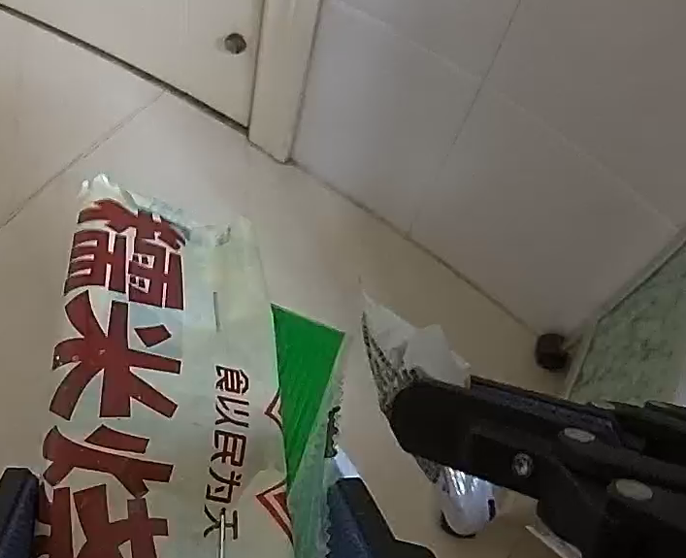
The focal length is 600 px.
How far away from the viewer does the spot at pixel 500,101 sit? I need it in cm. ~57.9 centimetres.
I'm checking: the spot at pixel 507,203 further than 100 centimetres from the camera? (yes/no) No.
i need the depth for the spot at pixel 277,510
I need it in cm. ~11.4 centimetres.
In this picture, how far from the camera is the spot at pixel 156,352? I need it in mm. ~122 millimetres.
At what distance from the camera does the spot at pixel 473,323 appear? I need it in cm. ~81.2 centimetres.
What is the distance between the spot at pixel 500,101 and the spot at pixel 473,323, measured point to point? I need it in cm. ~32.9 centimetres.
